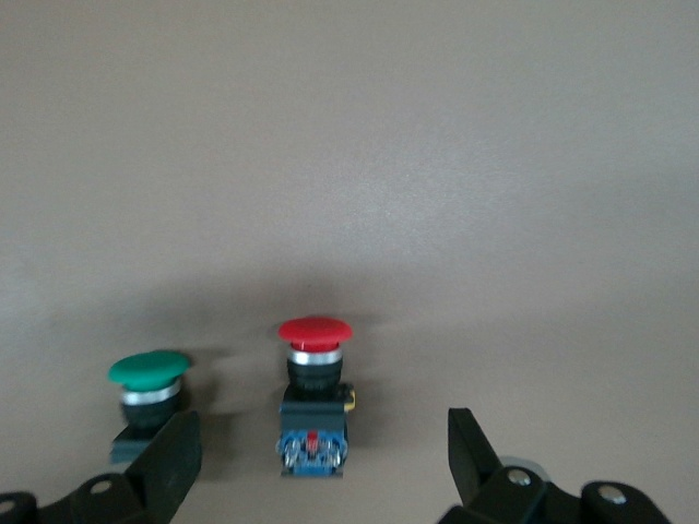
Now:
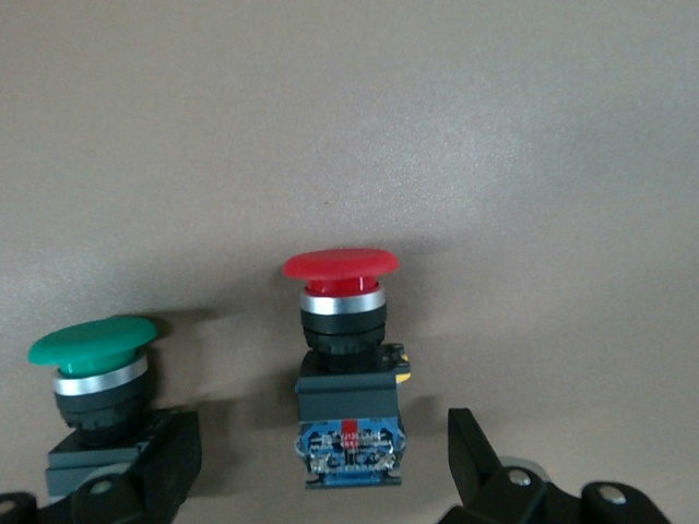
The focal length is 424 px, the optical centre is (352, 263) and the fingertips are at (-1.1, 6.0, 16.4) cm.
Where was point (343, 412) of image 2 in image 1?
[309, 426]
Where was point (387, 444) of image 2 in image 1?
[335, 449]
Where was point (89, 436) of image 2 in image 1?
[139, 431]
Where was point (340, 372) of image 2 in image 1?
[309, 400]
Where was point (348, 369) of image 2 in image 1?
[315, 398]
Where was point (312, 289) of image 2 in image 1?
[295, 346]
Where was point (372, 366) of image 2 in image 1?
[330, 397]
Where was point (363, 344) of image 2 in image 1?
[325, 384]
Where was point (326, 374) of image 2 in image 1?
[299, 401]
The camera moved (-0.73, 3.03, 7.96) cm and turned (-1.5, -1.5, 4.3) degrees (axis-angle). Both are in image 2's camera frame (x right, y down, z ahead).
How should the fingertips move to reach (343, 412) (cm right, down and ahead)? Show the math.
Same point in image 1: (309, 426)
Lens distortion: small
Corrected for the turn = (309, 426) rotated by (1.5, 1.5, -4.3) degrees = (332, 415)
Shift in x = 332 − 343 = -11 px
Pixels from centre = 332 − 352 = -20 px
Depth = (focal length × move right − pixels from centre × move ahead) / shift = (424 × (-0.73) − (-20) × 7.96) / (-11) = (-309.52 − (-159.2)) / (-11) = -150.32 / (-11) = 13.7 cm
Right of the camera = (x − centre x) × depth / focal length = (343 − 352) × 13.7 / 424 = -0.3 cm
Down from the camera = (y − centre y) × depth / focal length = (412 − 263) × 13.7 / 424 = 4.8 cm
Offset = (right, down, depth) − fingertips = (-0.3, 4.8, 13.7) − (-1.1, 6.0, 16.4) = (0.8, -1.2, -2.7) cm
Between the fingers? maybe
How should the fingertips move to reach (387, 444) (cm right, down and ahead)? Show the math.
Same point in image 1: (335, 449)
Lens distortion: small
Corrected for the turn = (335, 449) rotated by (1.5, 1.5, -4.3) degrees = (360, 436)
Shift in x = 360 − 387 = -27 px
Pixels from centre = 360 − 352 = 8 px
Depth = (focal length × move right − pixels from centre × move ahead) / shift = (424 × (-0.73) − 8 × 7.96) / (-27) = (-309.52 − 63.68) / (-27) = -373.2 / (-27) = 13.8 cm
Right of the camera = (x − centre x) × depth / focal length = (387 − 352) × 13.8 / 424 = 1.1 cm
Down from the camera = (y − centre y) × depth / focal length = (444 − 263) × 13.8 / 424 = 5.9 cm
Offset = (right, down, depth) − fingertips = (1.1, 5.9, 13.8) − (-1.1, 6.0, 16.4) = (2.2, -0.1, -2.6) cm
Between the fingers? maybe
